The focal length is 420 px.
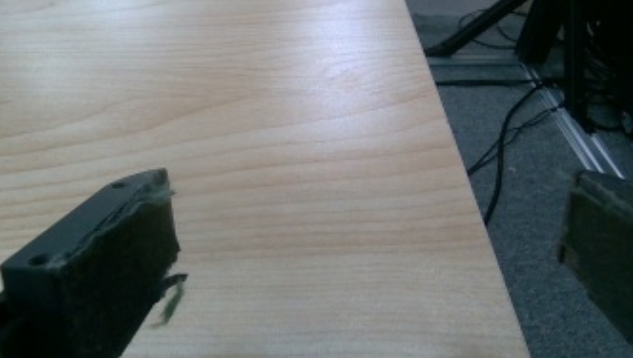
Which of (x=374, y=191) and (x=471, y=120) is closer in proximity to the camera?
(x=374, y=191)

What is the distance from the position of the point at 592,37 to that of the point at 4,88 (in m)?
1.318

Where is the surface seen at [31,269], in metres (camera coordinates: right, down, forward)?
(-0.039, 0.012, 0.058)

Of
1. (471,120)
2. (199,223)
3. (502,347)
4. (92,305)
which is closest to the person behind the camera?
(92,305)

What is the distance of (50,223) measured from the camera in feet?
0.479

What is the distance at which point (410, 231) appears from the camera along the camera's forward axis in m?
0.143

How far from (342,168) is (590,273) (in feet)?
0.312

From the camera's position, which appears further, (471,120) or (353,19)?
(471,120)

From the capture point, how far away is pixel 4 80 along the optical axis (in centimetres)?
20.2

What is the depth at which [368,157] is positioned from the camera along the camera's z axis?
16.6 cm

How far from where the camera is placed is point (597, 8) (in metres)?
1.030

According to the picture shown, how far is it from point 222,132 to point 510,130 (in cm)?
113.8

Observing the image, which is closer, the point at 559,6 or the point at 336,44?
the point at 336,44

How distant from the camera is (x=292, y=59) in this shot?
21.2 centimetres

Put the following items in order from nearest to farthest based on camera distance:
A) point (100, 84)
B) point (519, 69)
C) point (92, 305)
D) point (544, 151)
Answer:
point (92, 305), point (100, 84), point (544, 151), point (519, 69)

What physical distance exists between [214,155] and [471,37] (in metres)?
1.271

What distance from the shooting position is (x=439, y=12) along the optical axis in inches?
56.90

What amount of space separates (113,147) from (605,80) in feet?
4.215

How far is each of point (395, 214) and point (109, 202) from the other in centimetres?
9.7

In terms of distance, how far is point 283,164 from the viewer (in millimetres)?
164

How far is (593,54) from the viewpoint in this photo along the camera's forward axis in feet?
3.591

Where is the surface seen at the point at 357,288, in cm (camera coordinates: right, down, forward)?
(1.3, 3.4, 12.9)

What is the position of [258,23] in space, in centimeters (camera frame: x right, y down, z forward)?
(-3.4, -9.0, 23.8)
